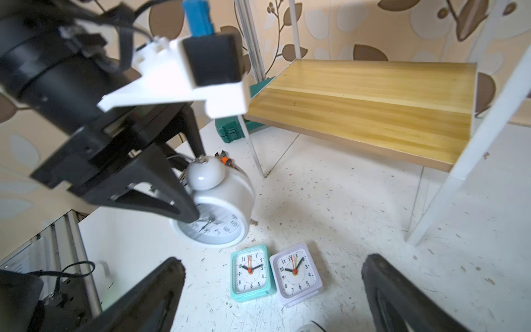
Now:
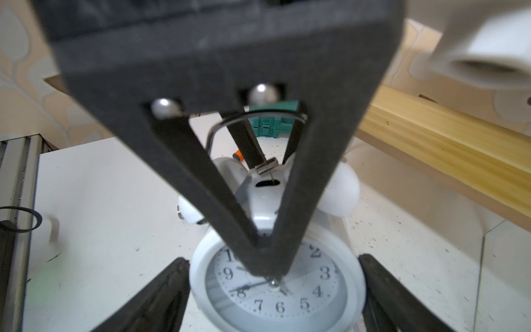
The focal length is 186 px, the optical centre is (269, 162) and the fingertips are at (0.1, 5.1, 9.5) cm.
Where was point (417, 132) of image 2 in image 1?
[317, 102]
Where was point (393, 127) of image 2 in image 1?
[299, 106]
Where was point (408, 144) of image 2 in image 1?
[305, 118]
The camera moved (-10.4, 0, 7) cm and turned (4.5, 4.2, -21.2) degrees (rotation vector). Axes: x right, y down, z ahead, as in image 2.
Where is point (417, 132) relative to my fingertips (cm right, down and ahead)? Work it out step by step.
Same point in image 1: (317, 102)
Lens distortion: small
Corrected for the turn = (317, 102) rotated by (-4.5, -4.2, 21.2) degrees = (317, 136)
Parallax in x = 317 - 417 = -100 px
Pixels from centre = 317 - 269 = 48 px
Depth = (focal length * move right - pixels from centre * move ahead) / parallax = (186 * (-10.4) - 48 * 7) / (-100) = (-1934.4 - 336) / (-100) = -2270.4 / (-100) = 22.7 cm
Right of the camera ~ 18.0 cm
Down from the camera ~ -3.4 cm
Offset = (right, down, depth) - fingertips = (18.0, -3.4, 22.7) - (0.1, 5.1, 9.5) = (17.9, -8.5, 13.2) cm
Between the fingers? no
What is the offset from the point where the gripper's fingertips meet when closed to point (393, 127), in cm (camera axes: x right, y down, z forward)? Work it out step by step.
Same point in image 1: (299, 106)
Lens distortion: small
Corrected for the turn = (299, 106) rotated by (-4.5, -4.2, 21.2) degrees = (300, 134)
Parallax in x = 300 - 393 = -93 px
Pixels from centre = 300 - 269 = 31 px
Depth = (focal length * move right - pixels from centre * move ahead) / parallax = (186 * (-10.4) - 31 * 7) / (-93) = (-1934.4 - 217) / (-93) = -2151.4 / (-93) = 23.1 cm
Right of the camera ~ 15.4 cm
Down from the camera ~ -4.0 cm
Offset = (right, down, depth) - fingertips = (15.4, -4.0, 23.1) - (0.1, 5.1, 9.5) = (15.3, -9.1, 13.6) cm
Between the fingers? no
